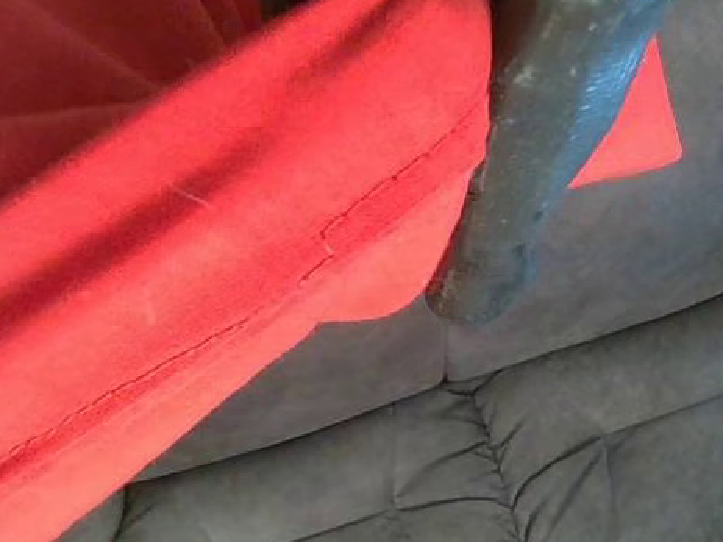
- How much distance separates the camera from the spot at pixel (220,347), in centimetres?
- about 6.2 cm
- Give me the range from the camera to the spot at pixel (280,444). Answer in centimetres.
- about 82.1 cm
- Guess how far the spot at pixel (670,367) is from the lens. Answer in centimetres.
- about 80.9 cm
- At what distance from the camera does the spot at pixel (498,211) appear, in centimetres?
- about 6.8 cm
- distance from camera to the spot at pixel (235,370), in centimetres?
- about 6.8 cm
